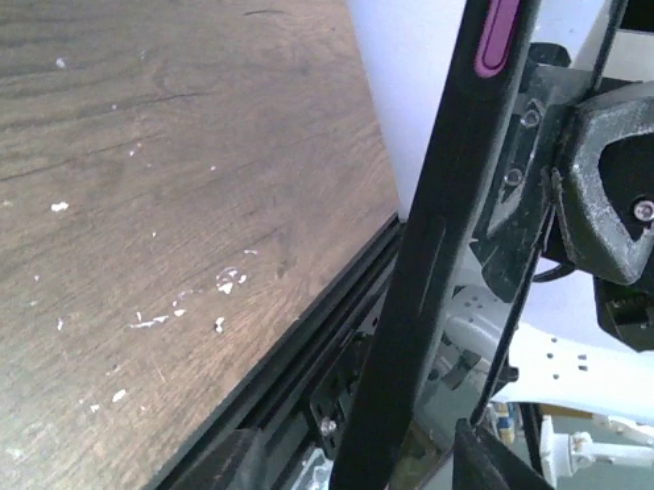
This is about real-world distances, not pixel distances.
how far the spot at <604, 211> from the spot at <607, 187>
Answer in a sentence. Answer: The segment joining the spot at <604, 211> and the spot at <607, 187> has a length of 0.029 m.
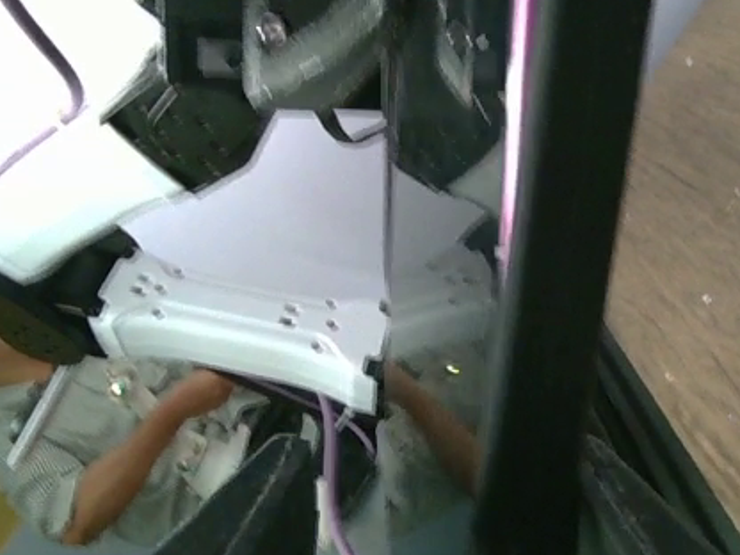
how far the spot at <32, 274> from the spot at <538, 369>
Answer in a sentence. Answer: The segment joining the spot at <32, 274> and the spot at <538, 369> has a length of 0.436 m.
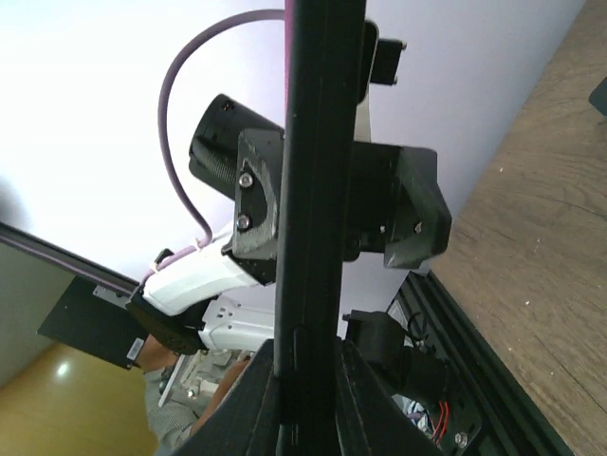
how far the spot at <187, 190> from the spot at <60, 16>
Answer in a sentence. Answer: The segment joining the spot at <187, 190> and the spot at <60, 16> has a length of 0.372 m.
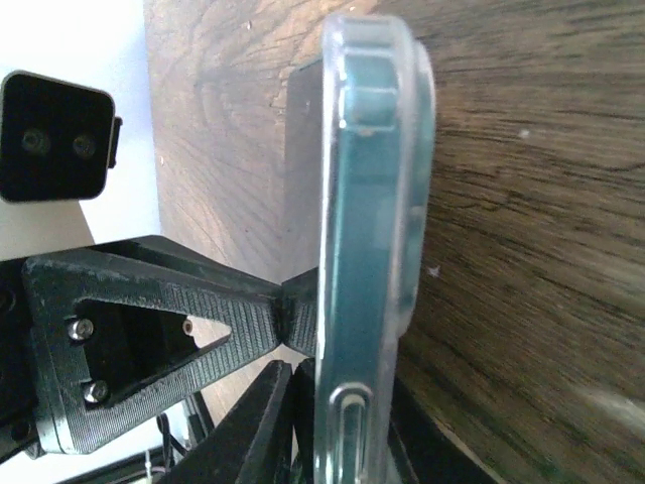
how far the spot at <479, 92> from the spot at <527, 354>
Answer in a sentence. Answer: The segment joining the spot at <479, 92> and the spot at <527, 354> has a length of 0.050 m.
